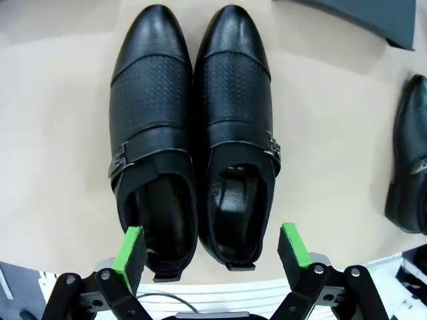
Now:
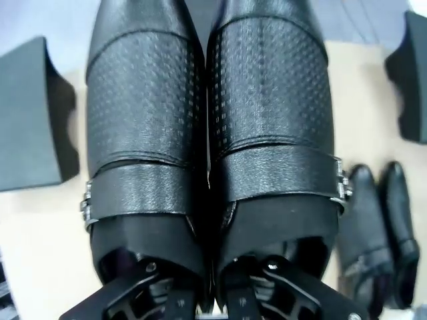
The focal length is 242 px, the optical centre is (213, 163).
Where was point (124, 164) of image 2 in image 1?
moved
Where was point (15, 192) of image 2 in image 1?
out of view
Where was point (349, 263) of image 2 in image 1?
[415, 163]
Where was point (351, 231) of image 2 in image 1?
[415, 132]
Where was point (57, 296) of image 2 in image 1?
[23, 183]
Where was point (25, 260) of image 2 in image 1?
out of view
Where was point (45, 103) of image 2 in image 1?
out of view
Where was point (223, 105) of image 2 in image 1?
moved
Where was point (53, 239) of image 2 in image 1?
[41, 78]
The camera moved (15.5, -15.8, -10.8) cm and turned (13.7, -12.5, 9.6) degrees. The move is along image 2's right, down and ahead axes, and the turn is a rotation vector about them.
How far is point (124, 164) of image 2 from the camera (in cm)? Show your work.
Same point in image 1: it moved, so can't triangulate
Depth by eye ≈ 10.4 cm
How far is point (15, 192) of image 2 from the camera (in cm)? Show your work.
Same point in image 1: out of view, so can't triangulate
Depth by eye ≈ 39.3 cm
